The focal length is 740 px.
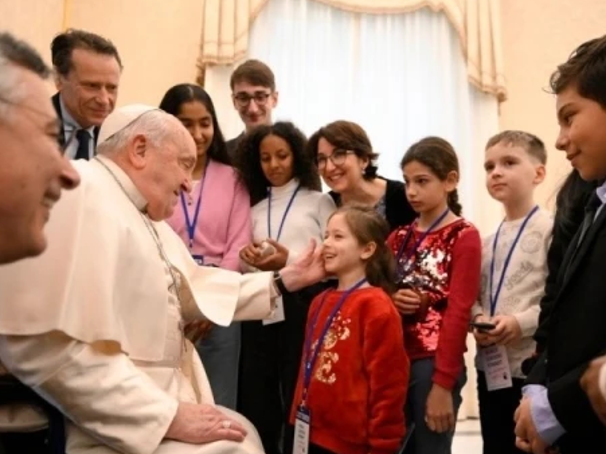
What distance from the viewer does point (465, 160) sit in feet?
21.0

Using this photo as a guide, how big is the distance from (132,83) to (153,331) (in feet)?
13.8

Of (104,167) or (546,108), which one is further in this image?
(546,108)

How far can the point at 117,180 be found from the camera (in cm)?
226

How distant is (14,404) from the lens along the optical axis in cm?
180

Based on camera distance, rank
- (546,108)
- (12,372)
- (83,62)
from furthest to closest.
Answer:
(546,108) > (83,62) > (12,372)

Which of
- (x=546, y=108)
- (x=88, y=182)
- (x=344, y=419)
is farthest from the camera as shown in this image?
(x=546, y=108)

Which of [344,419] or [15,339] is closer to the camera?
[15,339]

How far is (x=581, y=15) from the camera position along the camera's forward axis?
6847 mm

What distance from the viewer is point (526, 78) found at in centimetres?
665

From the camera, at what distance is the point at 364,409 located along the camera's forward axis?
2.53m

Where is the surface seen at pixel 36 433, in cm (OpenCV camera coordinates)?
(-64, 49, 181)

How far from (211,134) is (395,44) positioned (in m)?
3.58

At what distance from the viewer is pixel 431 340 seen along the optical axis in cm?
287

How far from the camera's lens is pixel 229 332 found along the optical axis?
3.16 meters

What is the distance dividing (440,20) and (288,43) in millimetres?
1390

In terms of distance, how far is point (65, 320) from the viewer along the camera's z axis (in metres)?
1.80

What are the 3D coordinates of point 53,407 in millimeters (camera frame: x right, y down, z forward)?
(-601, 435, 1819)

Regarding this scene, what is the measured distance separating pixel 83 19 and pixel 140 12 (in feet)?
1.44

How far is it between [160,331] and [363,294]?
843mm

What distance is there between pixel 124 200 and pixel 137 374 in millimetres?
560

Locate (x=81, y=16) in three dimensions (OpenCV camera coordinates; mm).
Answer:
(-1746, -1659, 5942)

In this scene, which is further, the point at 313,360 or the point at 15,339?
the point at 313,360
